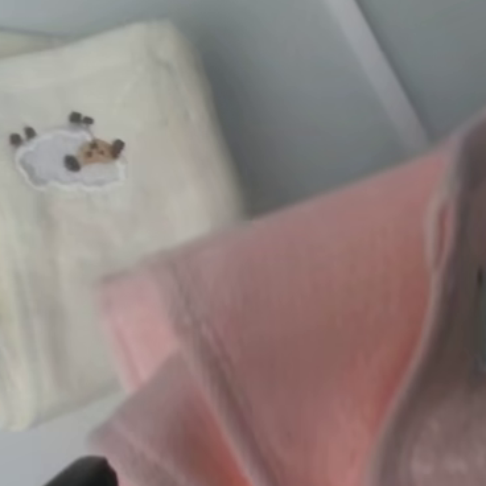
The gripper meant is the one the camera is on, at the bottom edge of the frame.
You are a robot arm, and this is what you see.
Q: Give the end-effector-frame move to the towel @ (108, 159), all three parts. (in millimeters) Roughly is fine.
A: 83 left, then 9 up, then 168 forward
